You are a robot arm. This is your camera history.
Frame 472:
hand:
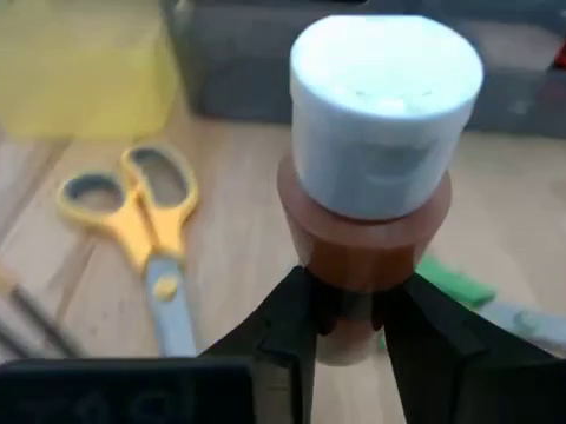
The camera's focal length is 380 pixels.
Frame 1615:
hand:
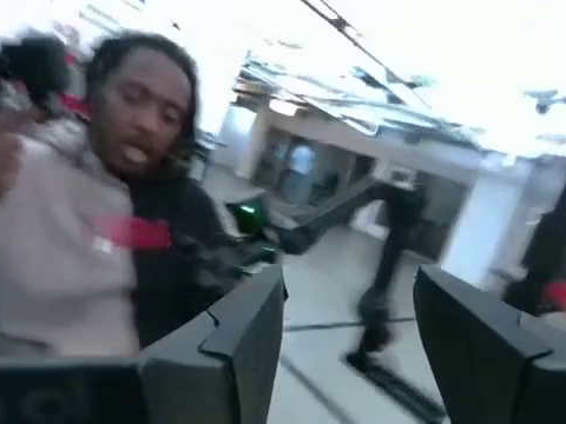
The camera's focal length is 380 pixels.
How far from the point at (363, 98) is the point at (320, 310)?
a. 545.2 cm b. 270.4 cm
b

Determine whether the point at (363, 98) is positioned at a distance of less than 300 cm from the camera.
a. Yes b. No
b

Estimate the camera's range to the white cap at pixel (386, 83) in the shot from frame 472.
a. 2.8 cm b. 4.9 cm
b

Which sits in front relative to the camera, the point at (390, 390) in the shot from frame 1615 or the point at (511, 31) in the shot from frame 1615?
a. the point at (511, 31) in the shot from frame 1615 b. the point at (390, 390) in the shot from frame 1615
b

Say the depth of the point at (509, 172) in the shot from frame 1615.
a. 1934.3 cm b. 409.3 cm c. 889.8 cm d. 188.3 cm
b

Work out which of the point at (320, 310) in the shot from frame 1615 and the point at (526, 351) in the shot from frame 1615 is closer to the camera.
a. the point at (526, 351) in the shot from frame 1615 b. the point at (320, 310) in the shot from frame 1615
a

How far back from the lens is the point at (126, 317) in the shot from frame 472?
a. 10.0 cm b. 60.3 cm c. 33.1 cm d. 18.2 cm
d

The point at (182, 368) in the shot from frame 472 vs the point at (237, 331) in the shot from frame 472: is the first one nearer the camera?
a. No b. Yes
b

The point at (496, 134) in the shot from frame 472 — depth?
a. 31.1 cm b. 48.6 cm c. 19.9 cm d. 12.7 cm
a

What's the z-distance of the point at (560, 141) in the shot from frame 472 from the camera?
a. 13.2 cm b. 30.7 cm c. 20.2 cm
b

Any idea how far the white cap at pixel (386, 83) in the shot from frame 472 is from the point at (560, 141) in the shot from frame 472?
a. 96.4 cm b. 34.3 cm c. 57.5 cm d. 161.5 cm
b

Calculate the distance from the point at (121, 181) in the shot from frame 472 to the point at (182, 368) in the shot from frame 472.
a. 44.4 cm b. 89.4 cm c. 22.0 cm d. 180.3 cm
c

